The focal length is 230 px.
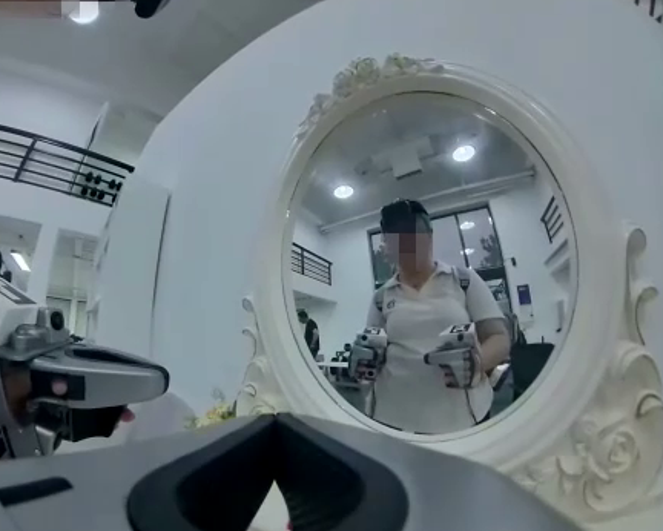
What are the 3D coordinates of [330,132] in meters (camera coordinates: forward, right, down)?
(0.461, 0.008, -0.272)

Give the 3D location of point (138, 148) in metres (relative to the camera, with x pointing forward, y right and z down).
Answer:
(2.771, -2.912, -2.056)

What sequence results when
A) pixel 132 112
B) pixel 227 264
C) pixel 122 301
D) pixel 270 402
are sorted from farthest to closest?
1. pixel 132 112
2. pixel 122 301
3. pixel 227 264
4. pixel 270 402

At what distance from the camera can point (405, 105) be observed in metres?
0.412

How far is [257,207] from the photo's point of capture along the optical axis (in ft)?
1.753

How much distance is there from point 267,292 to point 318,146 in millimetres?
312

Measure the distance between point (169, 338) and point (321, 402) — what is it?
26.64 inches

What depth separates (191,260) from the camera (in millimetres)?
690

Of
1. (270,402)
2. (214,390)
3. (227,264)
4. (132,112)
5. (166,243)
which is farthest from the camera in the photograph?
(132,112)

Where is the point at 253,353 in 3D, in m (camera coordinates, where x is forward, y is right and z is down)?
(0.389, -0.140, 0.163)

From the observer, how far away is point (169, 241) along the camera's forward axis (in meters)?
0.875

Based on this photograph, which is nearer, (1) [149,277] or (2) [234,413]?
(2) [234,413]

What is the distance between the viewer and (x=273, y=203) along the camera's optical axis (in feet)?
1.505

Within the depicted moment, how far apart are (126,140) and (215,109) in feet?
10.819

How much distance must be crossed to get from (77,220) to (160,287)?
239.8 cm

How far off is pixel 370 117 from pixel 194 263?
64.0 centimetres

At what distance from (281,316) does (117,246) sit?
93.8cm

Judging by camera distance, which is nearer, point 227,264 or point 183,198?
point 227,264

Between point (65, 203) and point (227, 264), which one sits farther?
point (65, 203)

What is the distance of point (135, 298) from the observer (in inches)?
30.78

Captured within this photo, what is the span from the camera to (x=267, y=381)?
13.91 inches

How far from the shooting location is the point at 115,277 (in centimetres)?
72.4

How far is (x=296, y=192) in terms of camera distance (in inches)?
18.42
